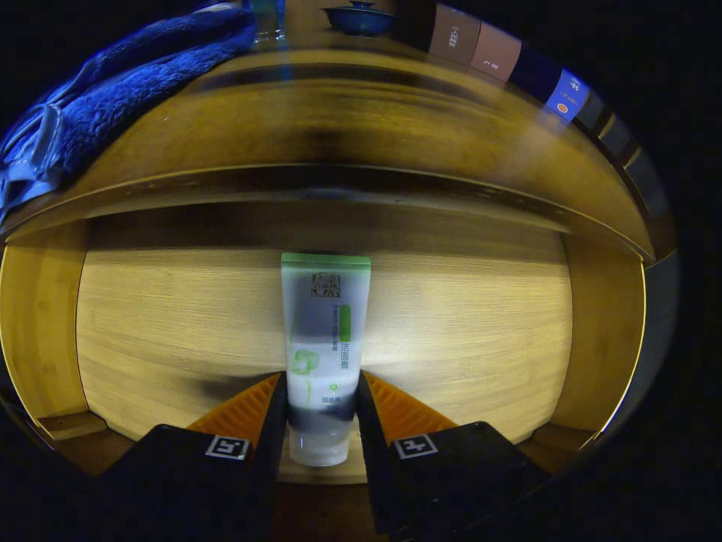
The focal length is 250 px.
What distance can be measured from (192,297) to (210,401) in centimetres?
8.2

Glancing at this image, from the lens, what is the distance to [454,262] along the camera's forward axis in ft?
0.450

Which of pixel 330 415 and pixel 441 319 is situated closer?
pixel 330 415

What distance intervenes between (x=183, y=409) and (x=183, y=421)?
0.052 ft

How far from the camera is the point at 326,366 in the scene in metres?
0.105

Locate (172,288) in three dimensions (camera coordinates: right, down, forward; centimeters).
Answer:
(-11.0, 1.1, 11.4)

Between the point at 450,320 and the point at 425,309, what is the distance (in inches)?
0.78

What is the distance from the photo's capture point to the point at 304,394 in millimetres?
105

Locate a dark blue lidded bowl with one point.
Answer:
[359, 19]

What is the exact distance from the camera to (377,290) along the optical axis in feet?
0.428

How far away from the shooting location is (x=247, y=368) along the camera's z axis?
0.400ft

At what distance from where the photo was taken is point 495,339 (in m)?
0.145

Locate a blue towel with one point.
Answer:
(138, 91)

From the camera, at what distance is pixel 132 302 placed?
0.358 feet

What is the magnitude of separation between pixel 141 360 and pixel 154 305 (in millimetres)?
55

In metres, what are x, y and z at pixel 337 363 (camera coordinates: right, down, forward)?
(-0.010, 0.049, 0.106)

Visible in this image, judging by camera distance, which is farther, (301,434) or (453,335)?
(453,335)

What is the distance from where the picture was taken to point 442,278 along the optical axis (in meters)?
0.136

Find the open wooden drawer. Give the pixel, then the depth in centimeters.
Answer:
[174, 324], 11.5 centimeters
